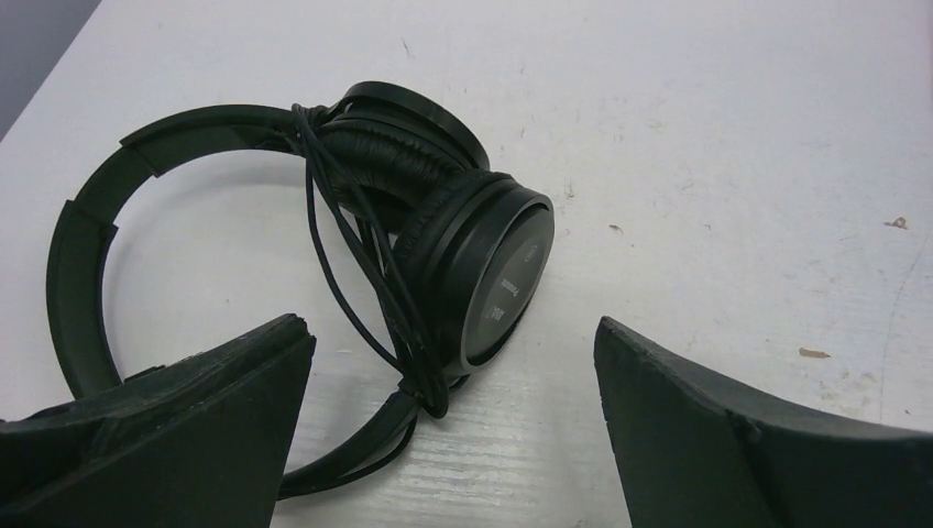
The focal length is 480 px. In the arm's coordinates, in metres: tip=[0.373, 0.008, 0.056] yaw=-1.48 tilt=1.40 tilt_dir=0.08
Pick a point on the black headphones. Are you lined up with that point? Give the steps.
Black headphones: pixel (396, 160)
Where the gripper would land if lowered straight down: (447, 323)
Offset right in the image ≈ -0.019 m
Offset up in the image ≈ 0.053 m
Image right, in the arm's axes = (cos(yaw), sin(yaw)) = (cos(-1.48), sin(-1.48)) = (0.091, -0.996)
Image up, in the arm's axes = (-sin(yaw), cos(yaw)) = (0.996, 0.091)
Move = offset right × image right + offset up × image up = -0.019 × (0.091, -0.996) + 0.053 × (0.996, 0.091) = (0.051, 0.024) m
Target = tip + move = (0.373, 0.008) + (0.051, 0.024) = (0.424, 0.032) m
Length of the move = √(0.051² + 0.024²) = 0.056 m
Lined up (within 0.02 m)? 0.056 ≥ 0.02, so no
